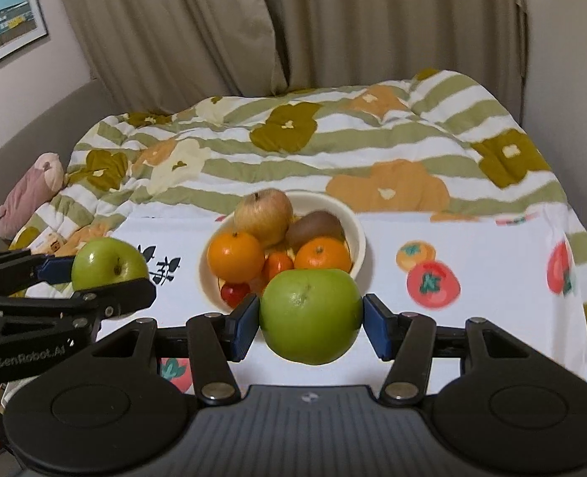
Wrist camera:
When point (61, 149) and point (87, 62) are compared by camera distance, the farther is point (87, 62).
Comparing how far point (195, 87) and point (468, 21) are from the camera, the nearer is point (468, 21).
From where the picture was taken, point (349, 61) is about 115.4 centimetres away.
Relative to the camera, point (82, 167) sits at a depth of 111.2 centimetres.
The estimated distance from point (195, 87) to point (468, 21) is 129.2 centimetres.
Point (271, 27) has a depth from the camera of 95.9 centimetres.
